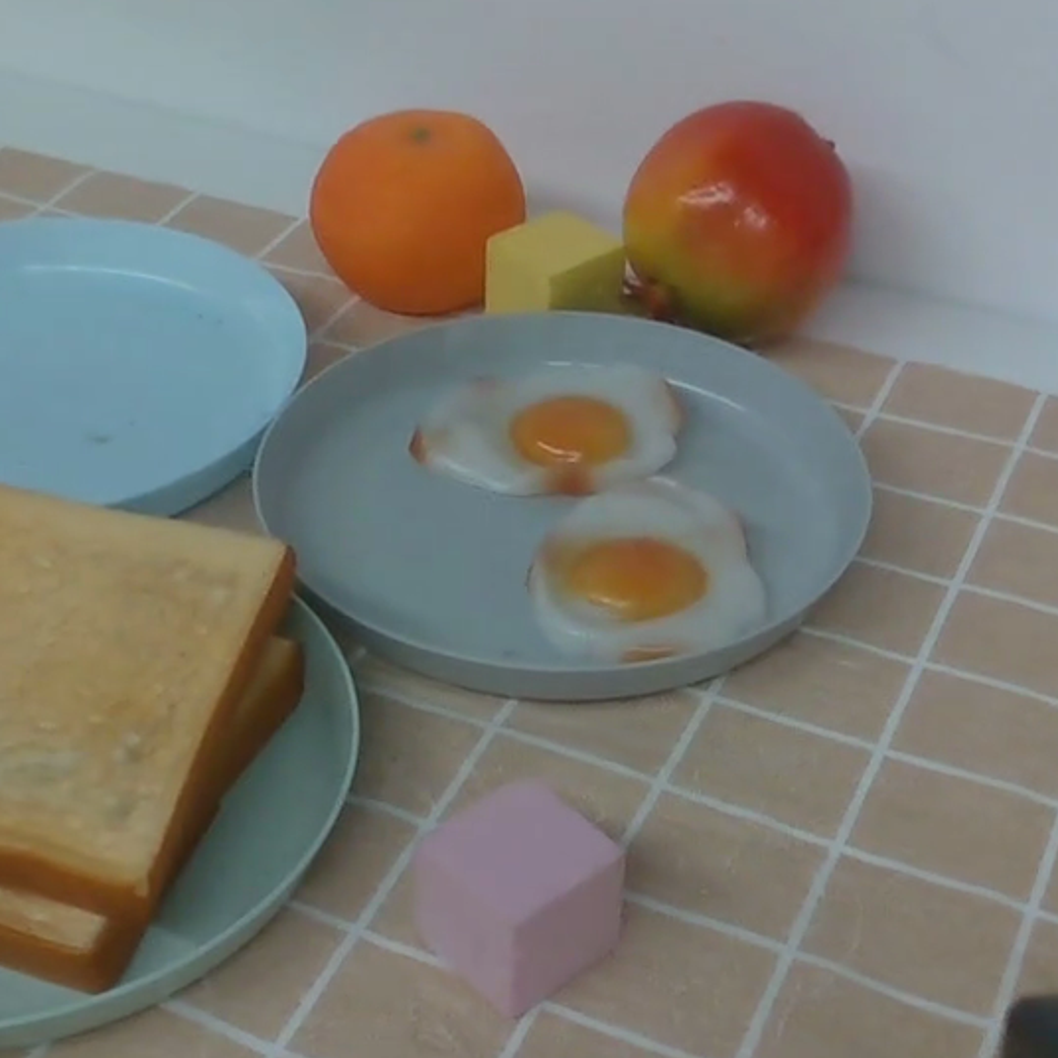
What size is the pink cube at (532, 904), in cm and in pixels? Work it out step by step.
Real size ≈ 4.9 cm
Edges: (444, 823), (595, 962)
Size in pixels = sqrt((595 - 444)^2 + (962 - 823)^2) = 205 px
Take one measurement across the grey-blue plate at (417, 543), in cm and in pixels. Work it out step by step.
Real size ≈ 18.4 cm
Edges: (257, 506), (869, 506)
Size in pixels = 869 - 257 = 612 px
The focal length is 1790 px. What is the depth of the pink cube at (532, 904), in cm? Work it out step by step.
Depth = focal length * real size / size in pixels = 1790 * 4.9 / 205 = 42.8 cm
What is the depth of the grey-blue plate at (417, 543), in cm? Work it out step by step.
Depth = focal length * real size / size in pixels = 1790 * 18.4 / 612 = 53.8 cm
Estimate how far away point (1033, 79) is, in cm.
59.9
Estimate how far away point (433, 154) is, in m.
0.61
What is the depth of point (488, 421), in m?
0.58
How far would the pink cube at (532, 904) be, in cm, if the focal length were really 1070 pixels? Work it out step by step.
Depth = focal length * real size / size in pixels = 1070 * 4.9 / 205 = 25.6 cm
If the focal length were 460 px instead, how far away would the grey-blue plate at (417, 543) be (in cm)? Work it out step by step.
Depth = focal length * real size / size in pixels = 460 * 18.4 / 612 = 13.8 cm
